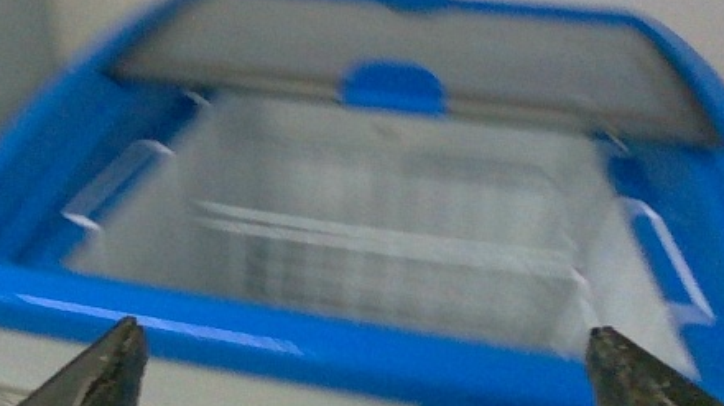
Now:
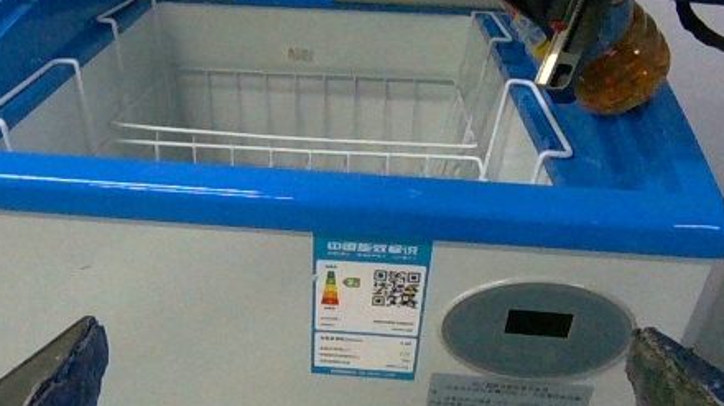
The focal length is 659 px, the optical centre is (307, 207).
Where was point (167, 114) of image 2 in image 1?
[247, 185]
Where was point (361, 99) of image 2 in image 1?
[450, 183]
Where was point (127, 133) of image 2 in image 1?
[211, 215]
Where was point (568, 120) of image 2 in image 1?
[704, 268]
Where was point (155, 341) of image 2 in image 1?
out of view
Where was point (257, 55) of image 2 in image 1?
[345, 132]
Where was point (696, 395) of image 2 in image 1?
on the gripper
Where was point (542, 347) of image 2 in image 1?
out of view
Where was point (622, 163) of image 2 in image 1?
out of view
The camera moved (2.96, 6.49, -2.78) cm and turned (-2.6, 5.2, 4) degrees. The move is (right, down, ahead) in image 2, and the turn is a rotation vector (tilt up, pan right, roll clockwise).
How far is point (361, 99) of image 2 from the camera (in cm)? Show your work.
Same point in image 1: (450, 183)
Lens distortion: small
With the camera's turn undone = (450, 183) rotated by (2.6, -5.2, -4) degrees = (386, 146)
Disparity in y = 146 - 99 = 47 px
Pixels from centre = 146 - 207 = -61 px
Depth = (focal length · move down - pixels from centre · move ahead) / disparity = (659 · 6.49 - (-61) · (-2.78)) / 47 = (4276.91 - 169.58) / 47 = 4107.33 / 47 = 87.4 cm
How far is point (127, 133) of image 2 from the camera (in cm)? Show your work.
Same point in image 1: (211, 215)
Lens distortion: small
With the camera's turn undone = (211, 215) rotated by (2.6, -5.2, -4) degrees = (149, 194)
Disparity in y = 194 - 133 = 61 px
Pixels from centre = 194 - 207 = -13 px
Depth = (focal length · move down - pixels from centre · move ahead) / disparity = (659 · 6.49 - (-13) · (-2.78)) / 61 = (4276.91 - 36.14) / 61 = 4240.77 / 61 = 69.5 cm
